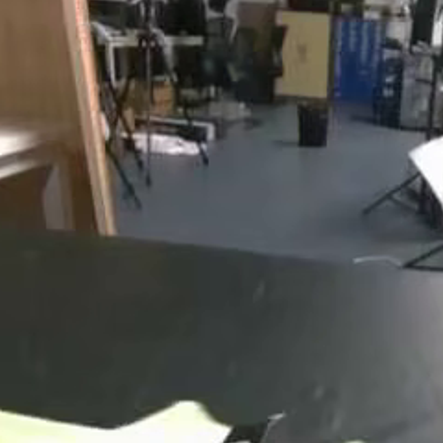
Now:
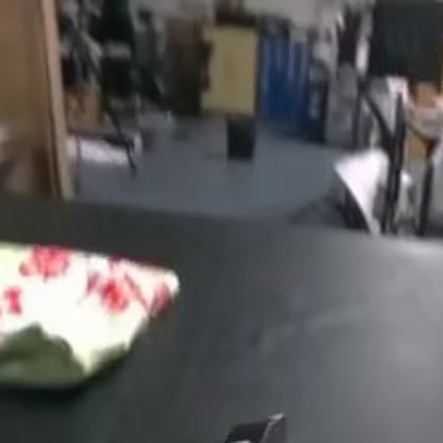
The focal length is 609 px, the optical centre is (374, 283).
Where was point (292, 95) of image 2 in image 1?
[366, 77]
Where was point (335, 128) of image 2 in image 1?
[409, 110]
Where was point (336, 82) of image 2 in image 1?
[411, 61]
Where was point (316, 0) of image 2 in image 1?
out of view
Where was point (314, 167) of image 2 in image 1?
[389, 153]
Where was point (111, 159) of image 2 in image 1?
[183, 152]
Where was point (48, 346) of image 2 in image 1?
out of view
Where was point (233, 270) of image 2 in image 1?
[248, 353]
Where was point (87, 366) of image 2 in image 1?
out of view
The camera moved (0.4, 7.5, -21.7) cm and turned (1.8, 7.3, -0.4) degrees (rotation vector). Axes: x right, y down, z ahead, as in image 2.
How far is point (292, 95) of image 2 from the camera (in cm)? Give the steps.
Same point in image 1: (366, 77)
Lens distortion: small
With the camera's turn undone = (366, 77) rotated by (-1.8, -7.3, 0.4) degrees = (290, 96)
Disparity in x = 290 − 292 = -2 px, too small to triangulate
Depth by eye ≈ 767.9 cm
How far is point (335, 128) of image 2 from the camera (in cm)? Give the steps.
Same point in image 1: (409, 110)
Lens distortion: small
With the camera's turn undone = (409, 110) rotated by (-1.8, -7.3, 0.4) degrees = (332, 130)
Disparity in x = 332 − 335 = -3 px, too small to triangulate
Depth by eye ≈ 652.8 cm
